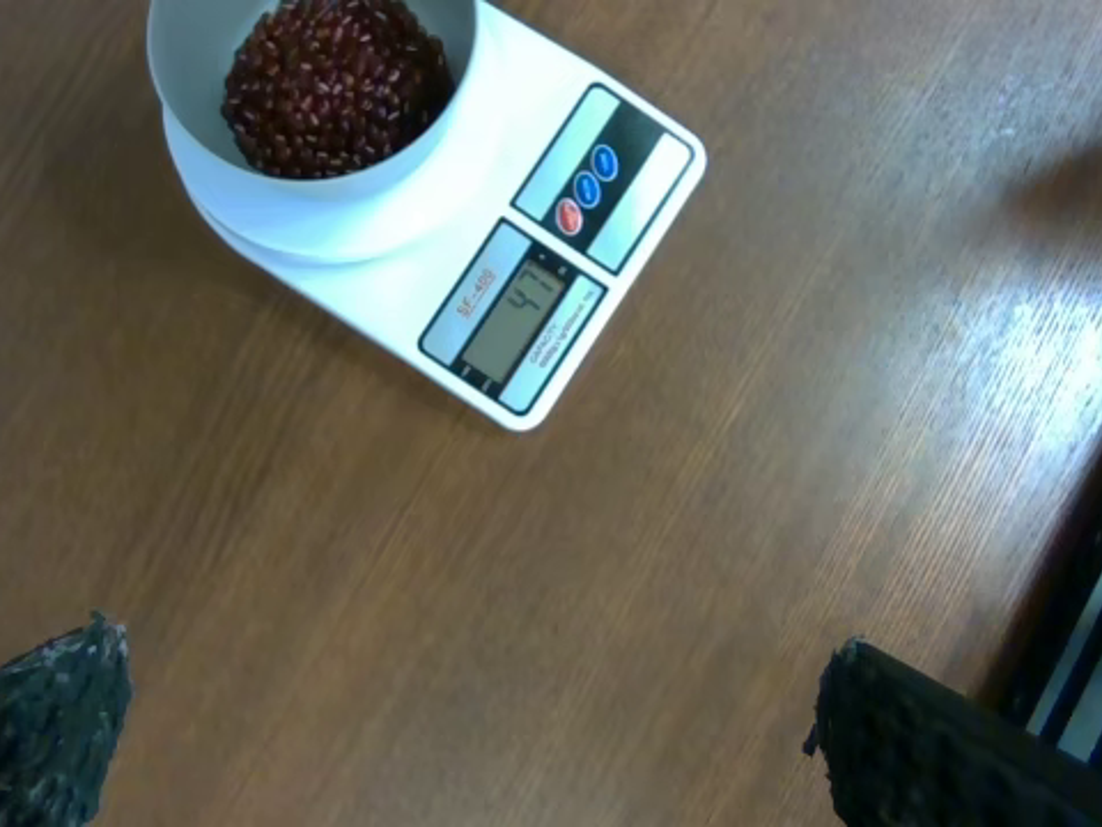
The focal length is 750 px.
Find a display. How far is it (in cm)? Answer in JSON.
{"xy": [508, 331], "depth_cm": 31.8}
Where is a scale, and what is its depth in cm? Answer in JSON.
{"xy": [476, 265], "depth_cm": 31.8}
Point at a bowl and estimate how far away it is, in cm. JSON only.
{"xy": [191, 58], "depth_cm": 28.3}
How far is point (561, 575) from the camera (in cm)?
32.4
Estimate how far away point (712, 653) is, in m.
0.319
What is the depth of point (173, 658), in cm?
32.6
